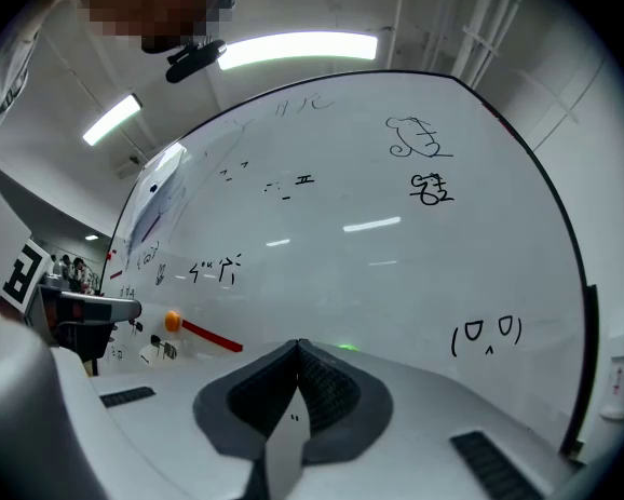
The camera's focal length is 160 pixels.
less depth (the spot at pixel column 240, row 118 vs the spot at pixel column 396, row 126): the spot at pixel column 396, row 126
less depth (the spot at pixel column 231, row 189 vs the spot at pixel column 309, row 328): the spot at pixel column 309, row 328
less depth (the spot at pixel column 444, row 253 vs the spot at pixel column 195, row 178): the spot at pixel column 444, row 253
